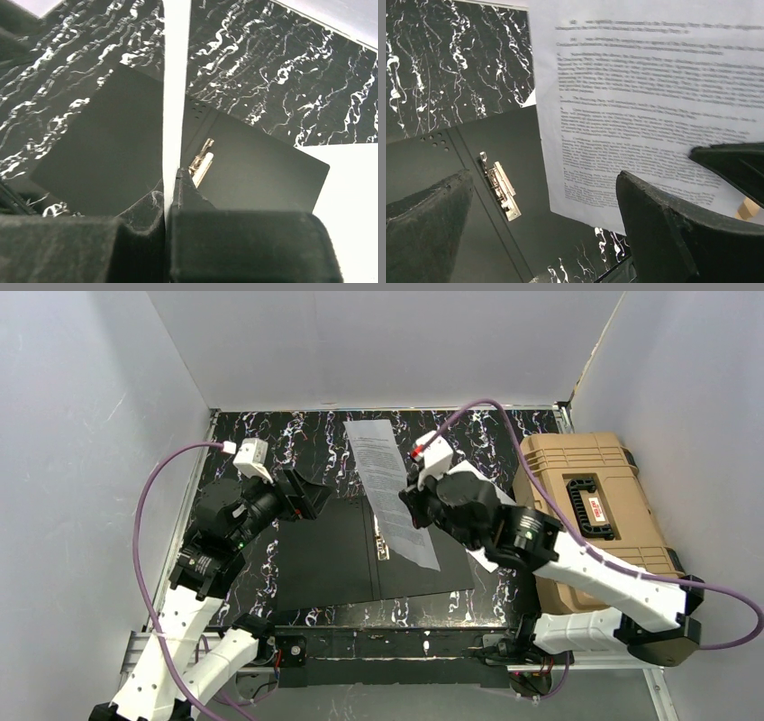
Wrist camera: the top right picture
foreground pick, the spot at (641,139) vs the metal clip at (500,191): the spot at (641,139)
the spot at (440,121) distance to camera: 443mm
measured distance the metal clip at (500,191) to the spot at (445,58): 302mm
Distance (the spot at (432,114), the spot at (641,139)): 378mm
the spot at (451,20) observed depth: 555mm
the spot at (425,44) depth (from camera): 490mm
camera-to-spot at (445,58) distance: 504mm
